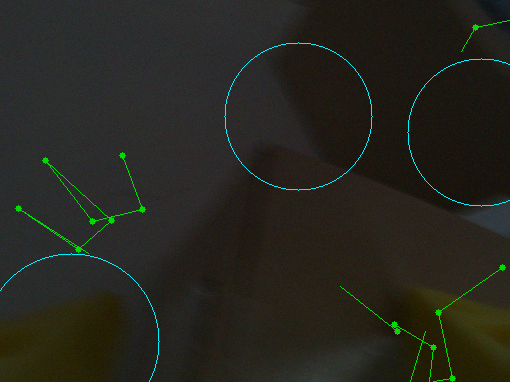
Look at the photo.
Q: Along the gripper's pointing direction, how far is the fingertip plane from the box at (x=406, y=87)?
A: 17.7 centimeters
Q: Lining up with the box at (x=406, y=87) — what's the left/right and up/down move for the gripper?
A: Right: 11.1 centimeters, up: 4.0 centimeters
